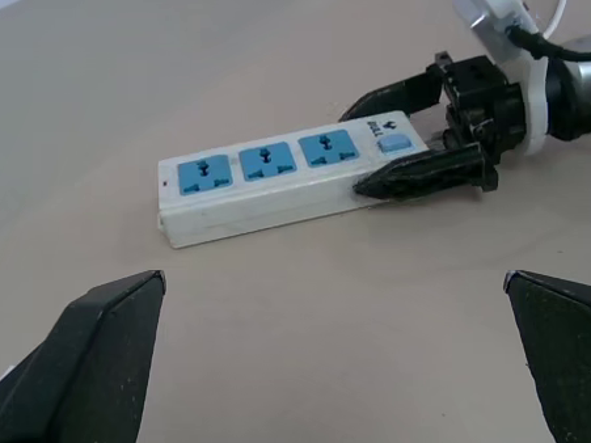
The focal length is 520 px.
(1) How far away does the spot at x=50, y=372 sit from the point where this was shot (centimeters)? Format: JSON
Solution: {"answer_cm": 6.2}
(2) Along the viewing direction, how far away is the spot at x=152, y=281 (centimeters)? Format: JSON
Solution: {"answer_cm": 9.4}
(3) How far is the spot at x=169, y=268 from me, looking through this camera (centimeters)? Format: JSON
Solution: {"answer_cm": 31.7}
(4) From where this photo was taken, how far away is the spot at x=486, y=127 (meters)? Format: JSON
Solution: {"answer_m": 0.305}
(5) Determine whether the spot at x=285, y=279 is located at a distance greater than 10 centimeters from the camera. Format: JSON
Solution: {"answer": true}
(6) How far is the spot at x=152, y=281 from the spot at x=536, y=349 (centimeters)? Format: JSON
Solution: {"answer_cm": 7.0}
